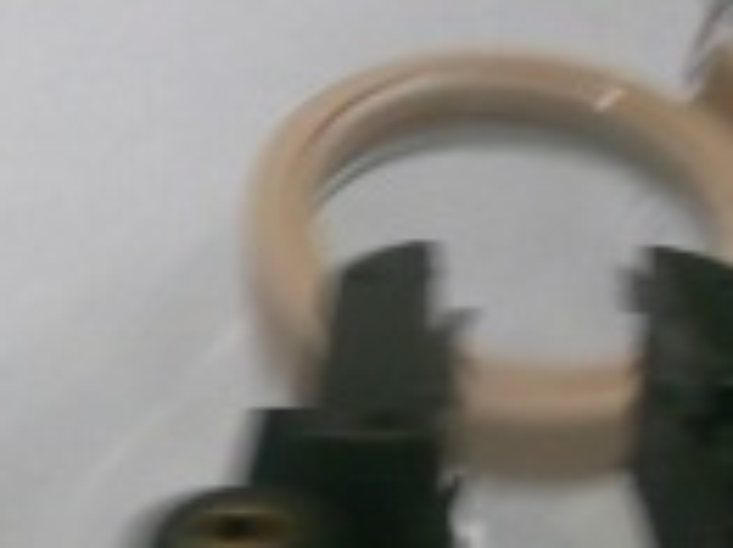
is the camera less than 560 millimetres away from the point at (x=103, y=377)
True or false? True
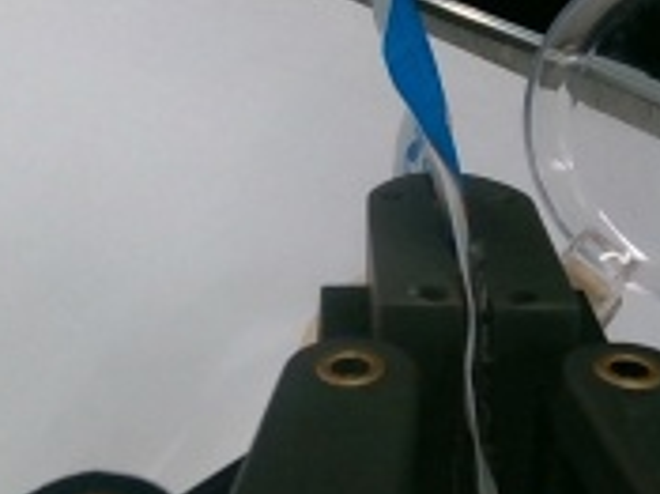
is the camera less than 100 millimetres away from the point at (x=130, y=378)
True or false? False
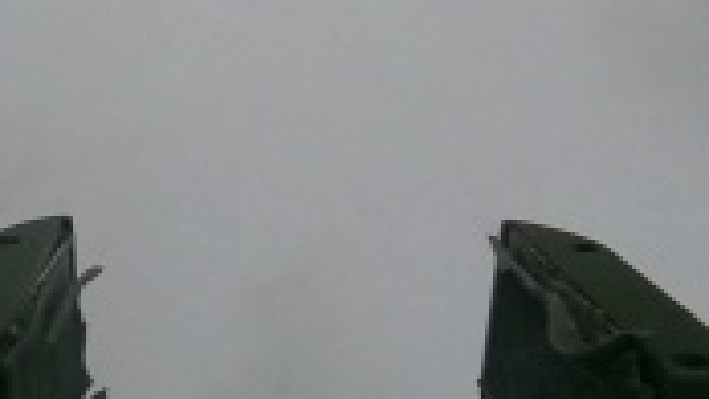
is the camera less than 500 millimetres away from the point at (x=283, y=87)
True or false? True
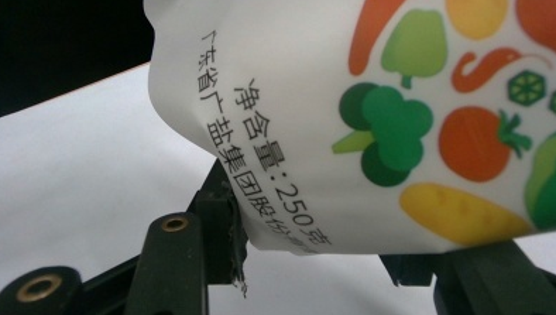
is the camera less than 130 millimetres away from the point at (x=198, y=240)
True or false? True
